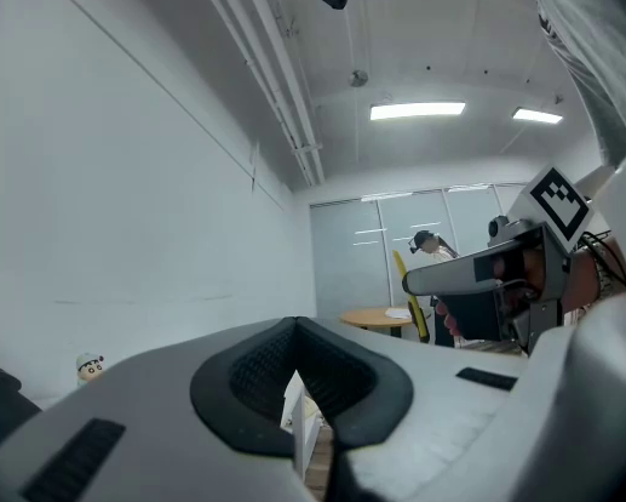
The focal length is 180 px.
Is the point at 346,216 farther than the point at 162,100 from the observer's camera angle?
Yes

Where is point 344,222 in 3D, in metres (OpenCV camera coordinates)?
(0.475, -0.422, 2.705)

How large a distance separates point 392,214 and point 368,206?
0.375 metres

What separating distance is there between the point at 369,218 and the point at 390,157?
1148 millimetres

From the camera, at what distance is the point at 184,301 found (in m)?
0.791

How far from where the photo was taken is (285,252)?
233.7cm

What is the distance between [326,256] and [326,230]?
38.6cm

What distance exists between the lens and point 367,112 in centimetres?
234.5

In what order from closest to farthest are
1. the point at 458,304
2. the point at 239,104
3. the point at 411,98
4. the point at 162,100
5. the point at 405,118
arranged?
the point at 458,304 → the point at 162,100 → the point at 239,104 → the point at 411,98 → the point at 405,118

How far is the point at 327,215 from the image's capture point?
2774 mm

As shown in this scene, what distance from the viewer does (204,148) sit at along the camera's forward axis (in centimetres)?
93.3

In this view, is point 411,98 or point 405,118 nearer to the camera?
point 411,98

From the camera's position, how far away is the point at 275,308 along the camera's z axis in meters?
1.883

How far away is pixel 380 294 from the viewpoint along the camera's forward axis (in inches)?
96.02

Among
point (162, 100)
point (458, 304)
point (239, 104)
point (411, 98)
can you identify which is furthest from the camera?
point (411, 98)

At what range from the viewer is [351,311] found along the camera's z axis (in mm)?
2339

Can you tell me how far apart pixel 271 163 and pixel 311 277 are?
5.457 feet

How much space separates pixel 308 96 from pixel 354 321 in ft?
8.357

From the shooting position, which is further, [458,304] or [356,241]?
[356,241]

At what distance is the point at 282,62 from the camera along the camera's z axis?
0.948m

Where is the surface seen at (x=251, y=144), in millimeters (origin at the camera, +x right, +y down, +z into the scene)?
(-627, -1091, 1621)

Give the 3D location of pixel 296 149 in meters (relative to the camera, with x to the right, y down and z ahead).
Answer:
(-0.189, -1.216, 1.985)

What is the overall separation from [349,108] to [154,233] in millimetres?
2893
